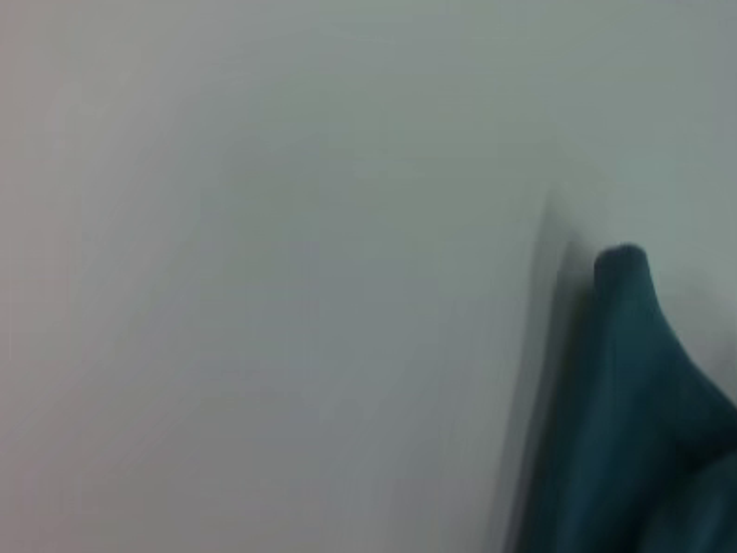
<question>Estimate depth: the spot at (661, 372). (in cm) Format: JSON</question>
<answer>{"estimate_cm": 23.5}</answer>
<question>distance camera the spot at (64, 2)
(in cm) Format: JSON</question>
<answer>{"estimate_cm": 16.3}</answer>
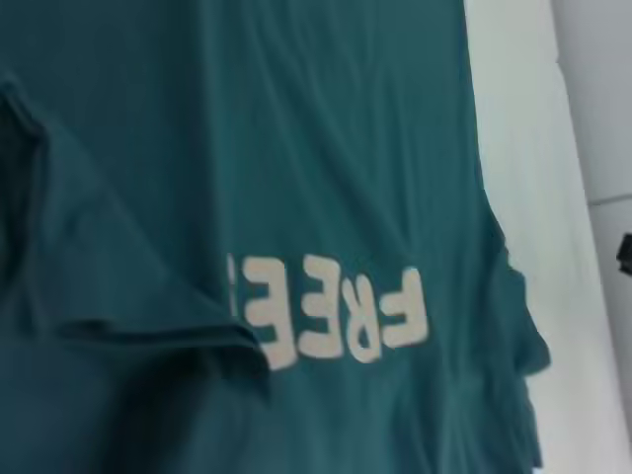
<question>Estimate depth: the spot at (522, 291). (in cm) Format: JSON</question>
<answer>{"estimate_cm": 56.9}</answer>
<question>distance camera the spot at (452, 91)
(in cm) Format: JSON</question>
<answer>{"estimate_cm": 52.8}</answer>
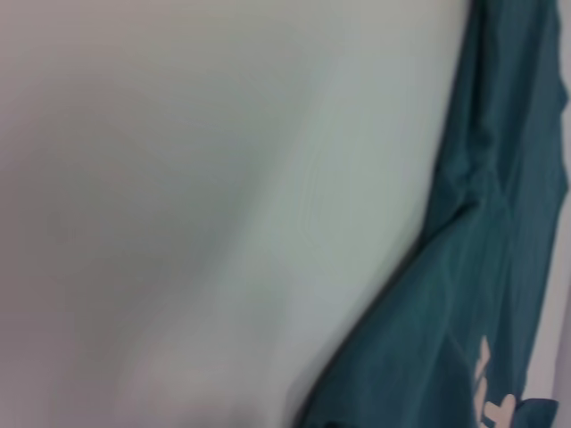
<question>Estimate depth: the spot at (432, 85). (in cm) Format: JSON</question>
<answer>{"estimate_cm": 29.6}</answer>
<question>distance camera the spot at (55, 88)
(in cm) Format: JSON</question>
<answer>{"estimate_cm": 10.7}</answer>
